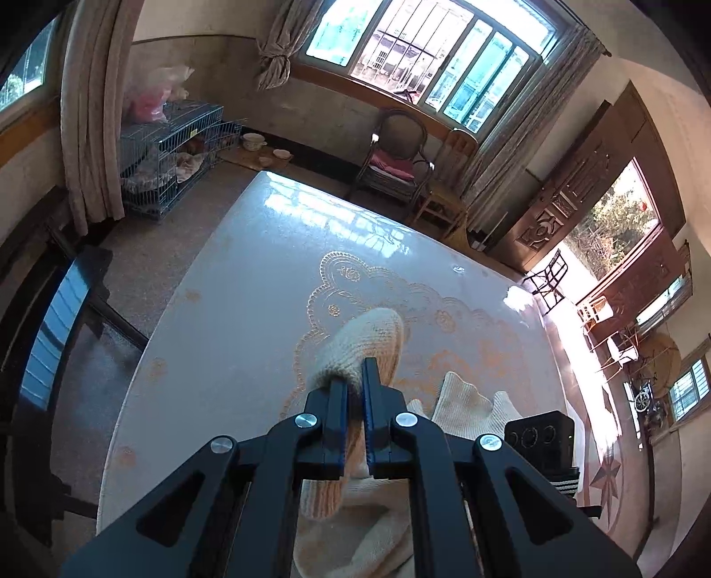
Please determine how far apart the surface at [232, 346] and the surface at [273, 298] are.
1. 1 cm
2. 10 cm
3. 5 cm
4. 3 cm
2. 10 cm
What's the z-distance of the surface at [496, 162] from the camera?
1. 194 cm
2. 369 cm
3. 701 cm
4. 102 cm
1. 194 cm
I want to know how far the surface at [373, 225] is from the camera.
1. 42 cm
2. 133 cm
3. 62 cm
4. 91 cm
3. 62 cm
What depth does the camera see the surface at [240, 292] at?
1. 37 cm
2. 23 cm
1. 37 cm
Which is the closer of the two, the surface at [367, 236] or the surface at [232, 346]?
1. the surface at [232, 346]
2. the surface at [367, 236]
1. the surface at [232, 346]
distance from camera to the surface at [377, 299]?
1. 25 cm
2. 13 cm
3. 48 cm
3. 48 cm
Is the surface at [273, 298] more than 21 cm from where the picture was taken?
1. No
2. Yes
2. Yes
